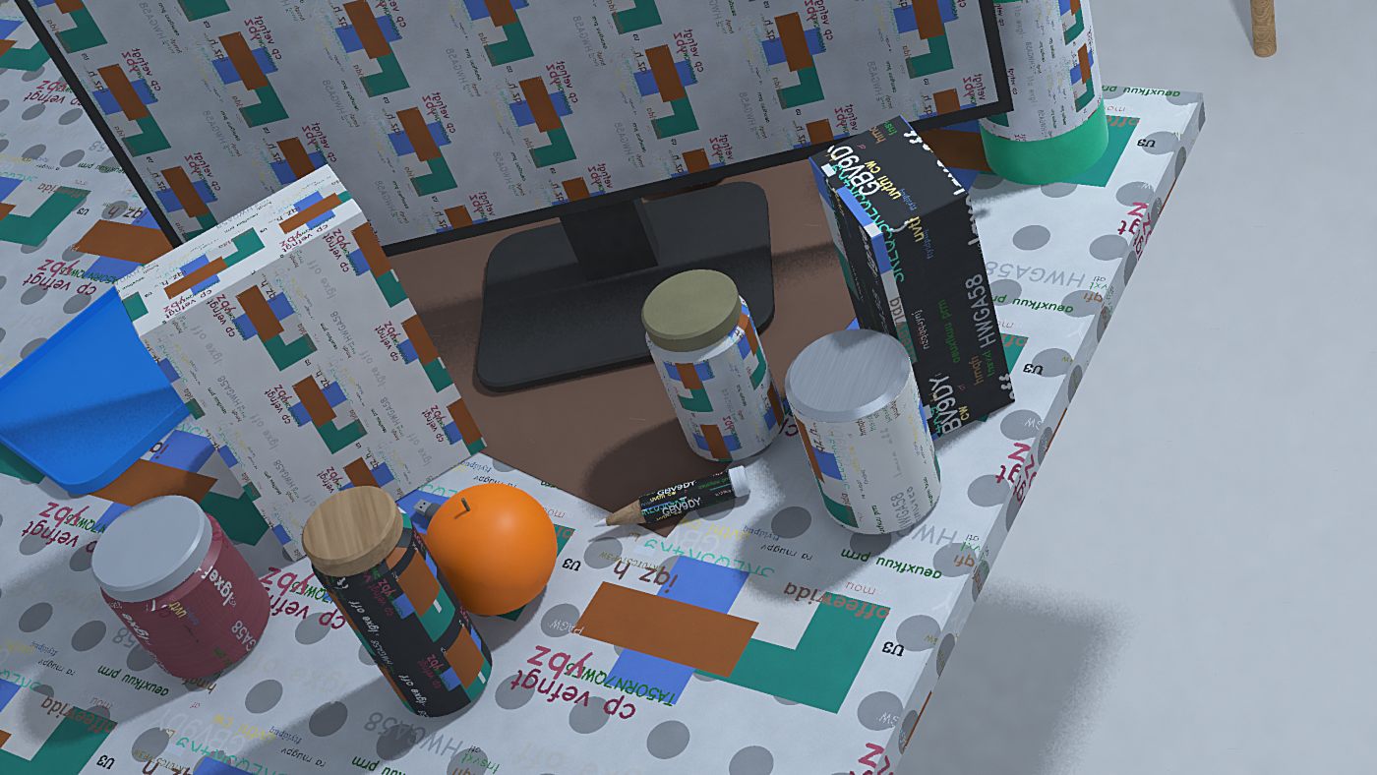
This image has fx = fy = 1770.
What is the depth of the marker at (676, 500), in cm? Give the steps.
True span ≈ 10.3 cm
Endpoints: (594, 525), (747, 479)
Span in pixels = √((747 - 594)² + (525 - 479)²) = 160 px
Depth = focal length × true span / span in pixels = 1770 × 10.3 / 160 = 113.9 cm
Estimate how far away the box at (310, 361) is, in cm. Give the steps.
True span ≈ 15.1 cm
Endpoints: (199, 424), (412, 305)
Span in pixels = √((412 - 199)² + (424 - 305)²) = 244 px
Depth = focal length × true span / span in pixels = 1770 × 15.1 / 244 = 109.5 cm
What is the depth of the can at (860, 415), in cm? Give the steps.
True span ≈ 12.6 cm
Endpoints: (833, 332), (898, 530)
Span in pixels = √((898 - 833)² + (530 - 332)²) = 208 px
Depth = focal length × true span / span in pixels = 1770 × 12.6 / 208 = 107.2 cm
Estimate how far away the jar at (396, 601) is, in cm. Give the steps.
True span ≈ 5.9 cm
Endpoints: (354, 631), (441, 571)
Span in pixels = √((441 - 354)² + (631 - 571)²) = 106 px
Depth = focal length × true span / span in pixels = 1770 × 5.9 / 106 = 98.5 cm
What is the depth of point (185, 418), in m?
1.341
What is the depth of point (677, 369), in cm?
108.6
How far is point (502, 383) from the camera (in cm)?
125.0
